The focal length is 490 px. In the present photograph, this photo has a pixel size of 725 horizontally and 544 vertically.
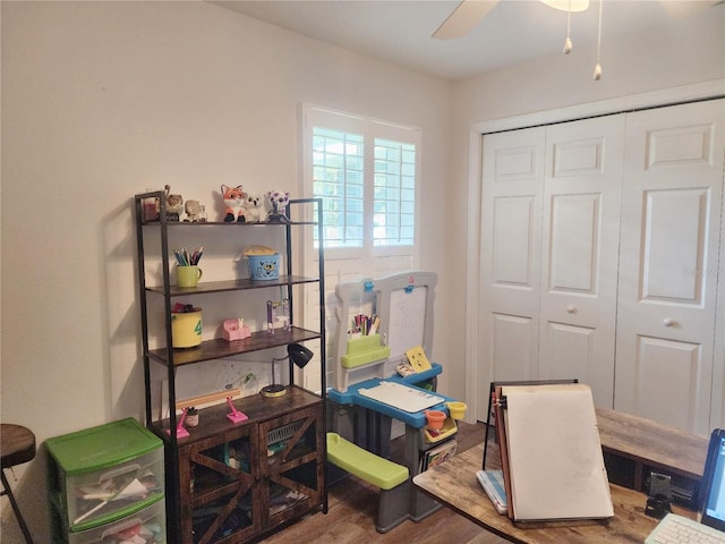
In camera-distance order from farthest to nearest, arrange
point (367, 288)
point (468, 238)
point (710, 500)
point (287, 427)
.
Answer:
point (468, 238) > point (367, 288) > point (287, 427) > point (710, 500)

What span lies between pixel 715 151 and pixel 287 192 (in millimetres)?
2169

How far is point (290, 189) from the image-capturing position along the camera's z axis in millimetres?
2604

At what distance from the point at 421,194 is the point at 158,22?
186 cm

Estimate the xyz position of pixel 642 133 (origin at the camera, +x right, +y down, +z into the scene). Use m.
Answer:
(1.52, -0.75, 2.65)

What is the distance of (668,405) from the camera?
2645 millimetres

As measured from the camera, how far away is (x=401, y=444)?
3234 millimetres

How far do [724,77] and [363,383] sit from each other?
7.91ft

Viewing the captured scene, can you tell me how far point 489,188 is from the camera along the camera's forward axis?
132 inches

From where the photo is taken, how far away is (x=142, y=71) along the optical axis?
2.08m

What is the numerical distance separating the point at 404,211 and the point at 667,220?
1.49m

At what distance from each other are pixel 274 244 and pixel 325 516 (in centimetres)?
140

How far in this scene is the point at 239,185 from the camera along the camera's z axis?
241cm

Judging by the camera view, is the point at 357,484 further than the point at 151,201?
Yes

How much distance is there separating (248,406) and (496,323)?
1840 mm

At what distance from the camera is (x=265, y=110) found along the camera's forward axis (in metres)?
2.48

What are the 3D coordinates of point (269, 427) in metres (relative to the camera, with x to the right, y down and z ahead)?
(-0.42, 0.70, 2.21)

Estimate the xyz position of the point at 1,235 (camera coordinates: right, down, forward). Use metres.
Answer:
(-1.33, -0.14, 1.79)

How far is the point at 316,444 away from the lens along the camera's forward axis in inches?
95.0

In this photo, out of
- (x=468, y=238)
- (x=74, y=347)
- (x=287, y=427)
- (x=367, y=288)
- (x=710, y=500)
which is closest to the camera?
(x=710, y=500)

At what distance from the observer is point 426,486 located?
1.47 metres

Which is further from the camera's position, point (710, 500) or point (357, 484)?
point (357, 484)

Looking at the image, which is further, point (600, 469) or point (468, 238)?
point (468, 238)
